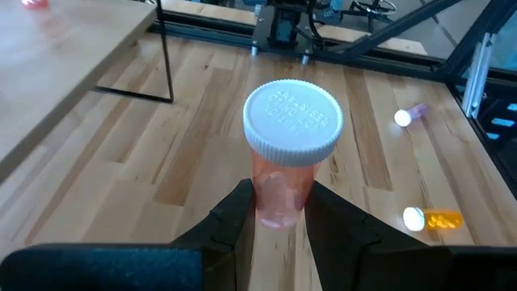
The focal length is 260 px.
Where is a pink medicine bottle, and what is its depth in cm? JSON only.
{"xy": [292, 113], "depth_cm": 7.1}
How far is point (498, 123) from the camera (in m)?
0.60
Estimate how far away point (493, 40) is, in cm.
47.6
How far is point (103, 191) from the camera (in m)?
0.30
